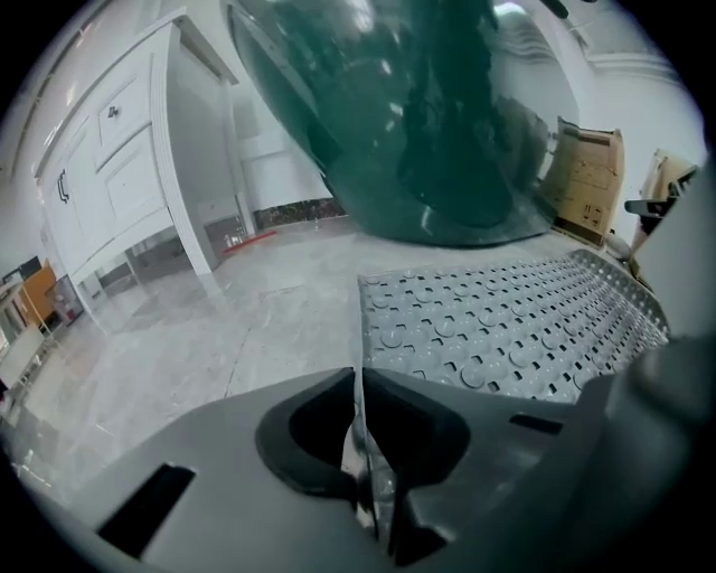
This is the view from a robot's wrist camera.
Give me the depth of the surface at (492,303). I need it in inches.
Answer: Depth: 7.1 in.
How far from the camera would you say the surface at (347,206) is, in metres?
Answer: Looks like 0.404 m.
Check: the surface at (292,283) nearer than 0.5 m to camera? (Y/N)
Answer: Y.
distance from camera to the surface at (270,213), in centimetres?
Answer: Roughly 74.6 cm from the viewpoint.
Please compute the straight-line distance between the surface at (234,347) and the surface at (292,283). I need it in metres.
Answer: About 0.139 m.
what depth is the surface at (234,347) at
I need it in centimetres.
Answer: Looks like 17.0 cm.
